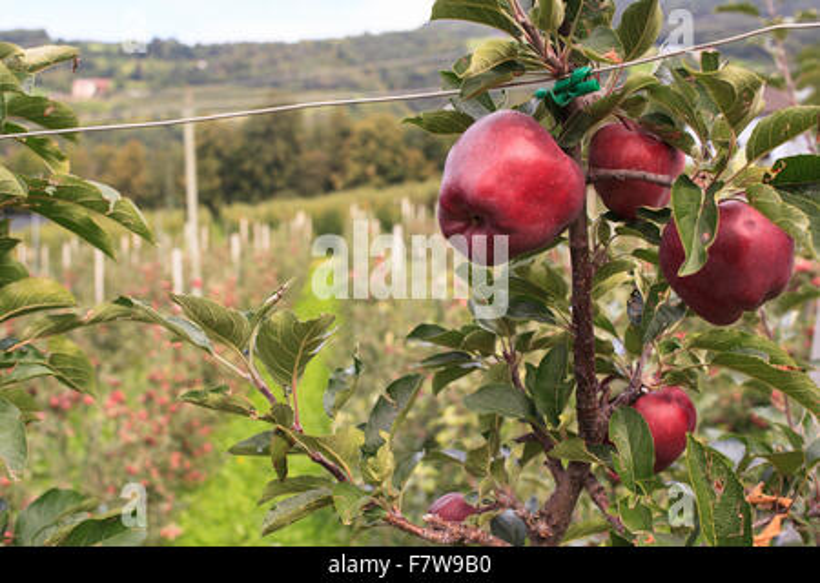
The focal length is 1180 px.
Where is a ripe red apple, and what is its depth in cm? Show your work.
Pixel: (507, 186)
Edge pixels: (451, 241), (554, 143)
Size in pixels = sqrt((554 - 451)**2 + (241 - 143)**2) = 142 px
Physical size ~ 8.3 cm
Depth = focal length * physical size / size in pixels = 1180 * 8.3 / 142 = 69.0 cm
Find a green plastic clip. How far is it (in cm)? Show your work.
Pixel: (571, 88)
Edge pixels: (538, 97), (596, 79)
Size in pixels = sqrt((596 - 538)**2 + (97 - 79)**2) = 61 px
Physical size ~ 3.6 cm
Depth = focal length * physical size / size in pixels = 1180 * 3.6 / 61 = 69.6 cm
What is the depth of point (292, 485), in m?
0.743
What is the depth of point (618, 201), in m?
0.730
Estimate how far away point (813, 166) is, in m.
0.670
